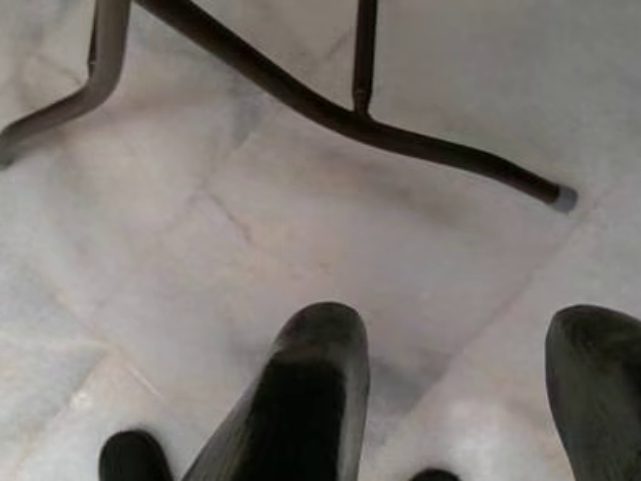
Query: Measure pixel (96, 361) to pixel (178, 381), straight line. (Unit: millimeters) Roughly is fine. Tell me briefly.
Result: 93 millimeters or so.
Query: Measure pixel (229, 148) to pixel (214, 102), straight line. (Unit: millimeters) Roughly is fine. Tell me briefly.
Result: 58 millimeters or so.
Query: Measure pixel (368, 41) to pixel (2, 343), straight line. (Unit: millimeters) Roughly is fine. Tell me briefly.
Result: 498 millimeters or so.
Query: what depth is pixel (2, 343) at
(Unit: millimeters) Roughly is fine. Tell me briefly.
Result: 724 millimeters from the camera.
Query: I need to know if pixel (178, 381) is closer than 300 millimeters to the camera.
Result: No.
